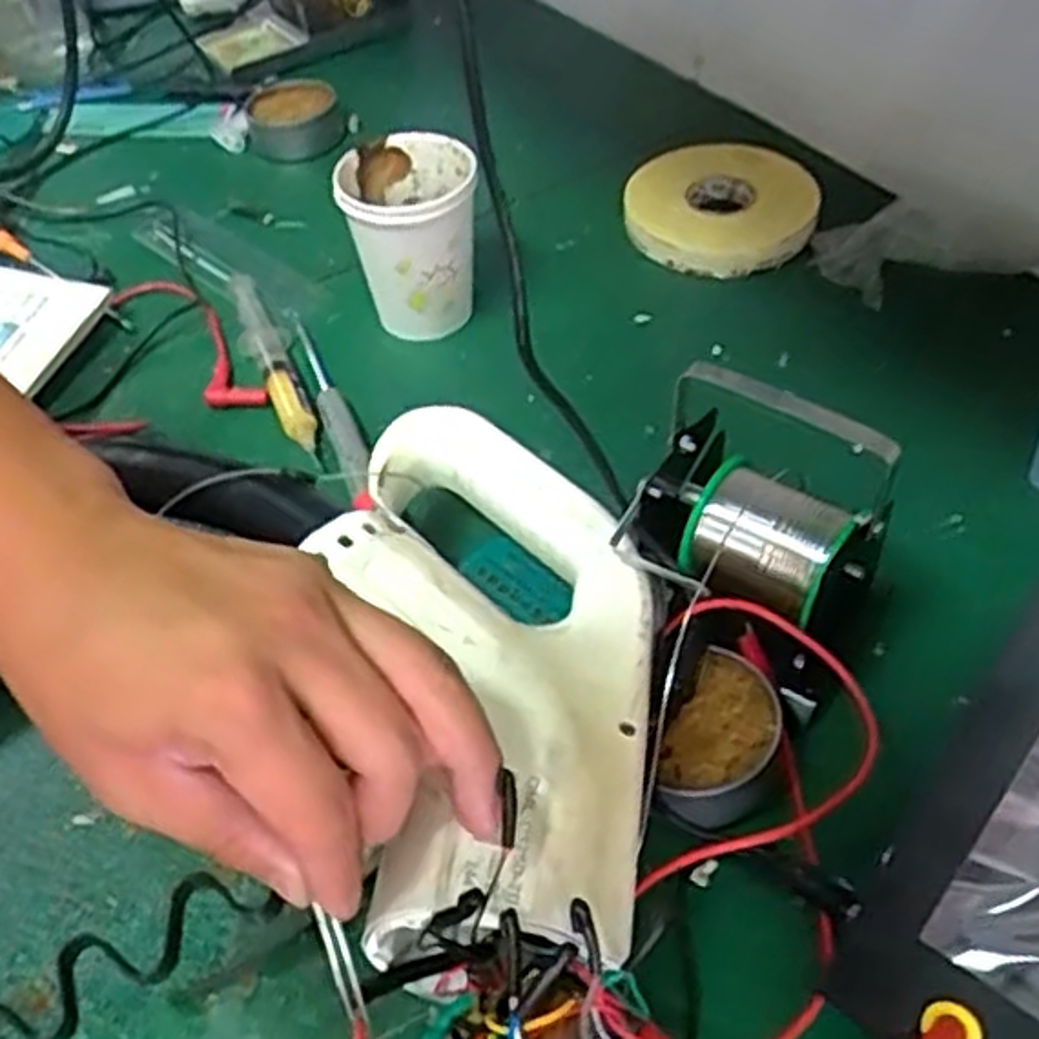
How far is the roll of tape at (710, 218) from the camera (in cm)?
65.6
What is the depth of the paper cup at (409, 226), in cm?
59.3
